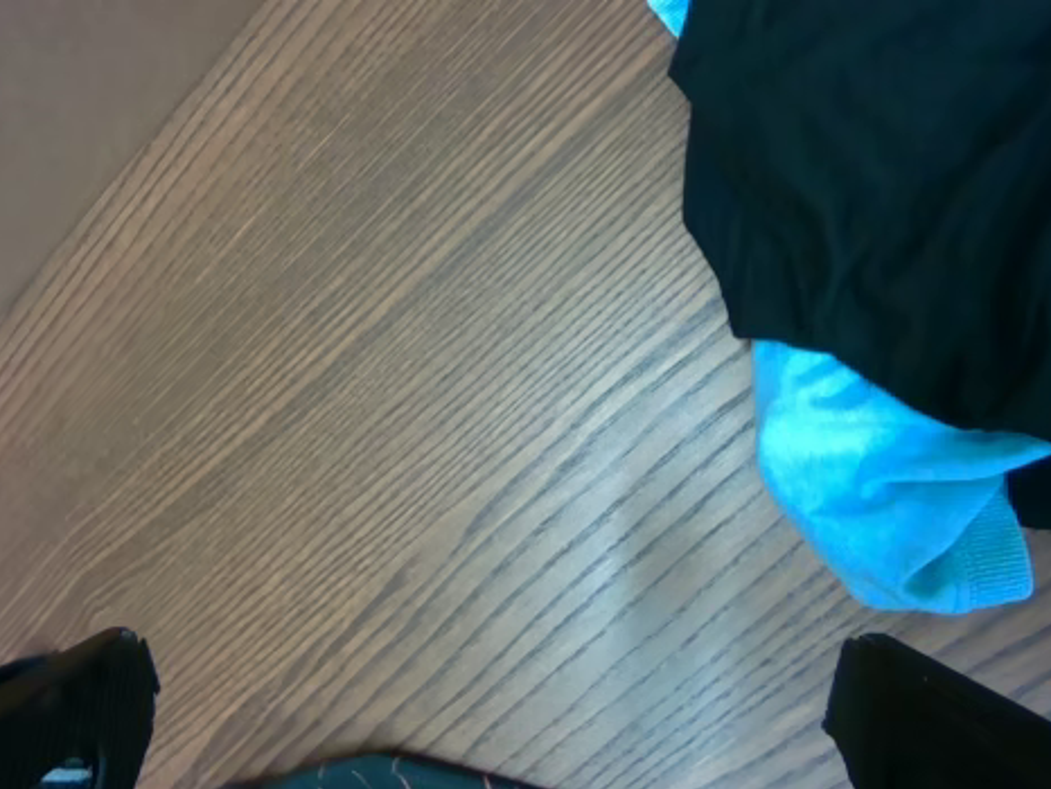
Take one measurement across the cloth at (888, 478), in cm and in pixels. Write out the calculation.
True size ≈ 5.6 cm
Opposite edges: (846, 585), (914, 414)
Size in pixels = √((914 − 846)² + (585 − 414)²) = 184 px
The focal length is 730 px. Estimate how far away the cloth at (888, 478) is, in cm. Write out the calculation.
Depth = focal length × true size ÷ size in pixels = 730 × 5.6 ÷ 184 = 22.2 cm
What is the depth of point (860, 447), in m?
0.213
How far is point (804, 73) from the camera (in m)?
0.221
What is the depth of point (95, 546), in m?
0.358
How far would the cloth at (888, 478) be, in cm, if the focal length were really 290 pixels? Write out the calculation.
Depth = focal length × true size ÷ size in pixels = 290 × 5.6 ÷ 184 = 8.8 cm
